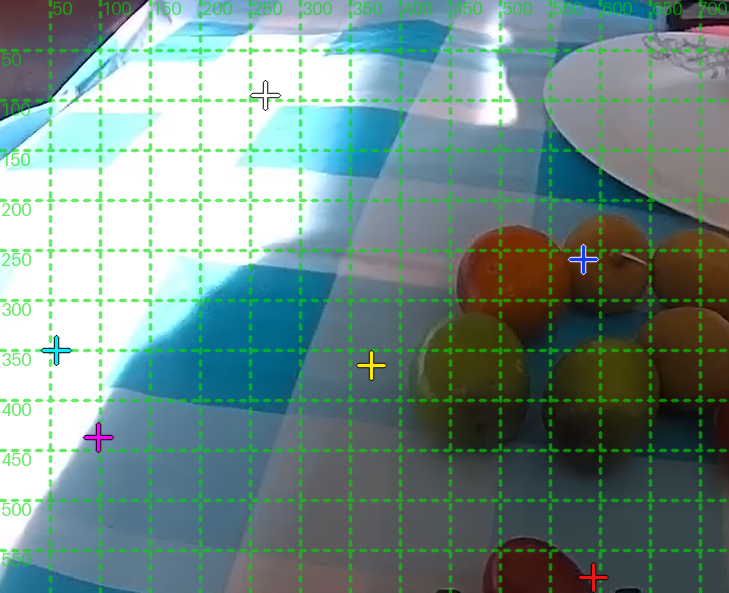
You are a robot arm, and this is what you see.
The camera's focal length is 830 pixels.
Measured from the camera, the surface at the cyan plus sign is 242 millimeters away.
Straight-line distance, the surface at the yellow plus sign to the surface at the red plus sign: 86 millimeters.
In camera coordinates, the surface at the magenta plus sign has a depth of 214 millimeters.
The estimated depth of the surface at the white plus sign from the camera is 368 millimeters.
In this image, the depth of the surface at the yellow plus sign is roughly 229 millimeters.
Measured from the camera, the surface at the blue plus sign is 231 millimeters away.
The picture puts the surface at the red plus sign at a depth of 172 millimeters.
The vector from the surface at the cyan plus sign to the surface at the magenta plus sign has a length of 42 millimeters.
